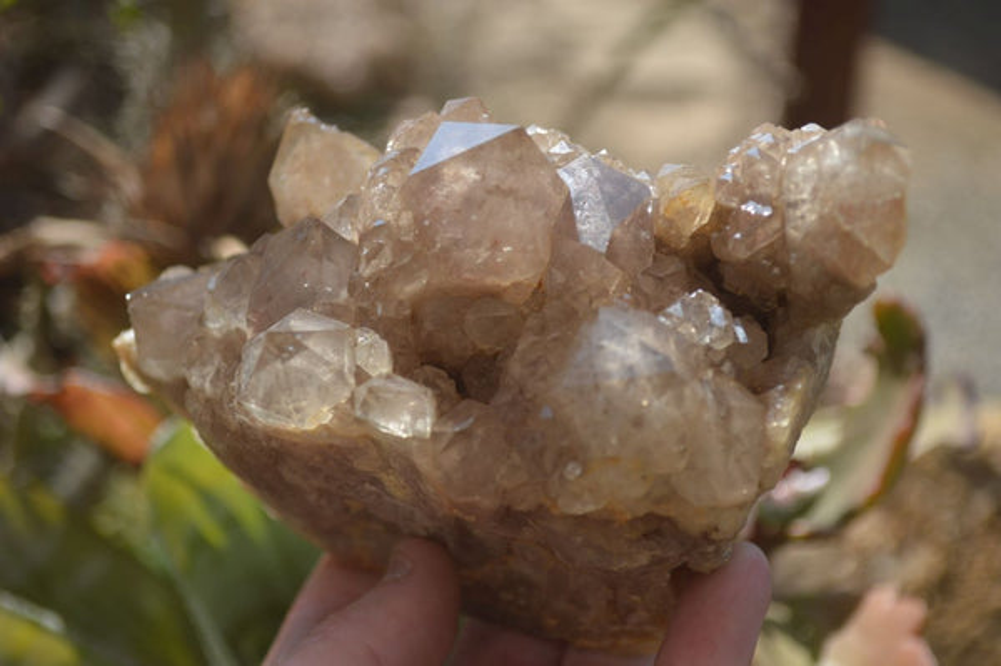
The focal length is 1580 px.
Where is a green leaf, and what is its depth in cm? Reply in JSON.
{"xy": [870, 426], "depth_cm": 43.5}
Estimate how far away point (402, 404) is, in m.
0.287
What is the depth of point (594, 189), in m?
0.300
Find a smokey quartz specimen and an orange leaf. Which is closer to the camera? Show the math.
Smokey quartz specimen: at (526, 348), depth ≈ 29.0 cm
Orange leaf: at (104, 413), depth ≈ 46.2 cm
Comparison: 29.0 < 46.2
Closer to the camera: smokey quartz specimen
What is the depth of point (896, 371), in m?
0.438
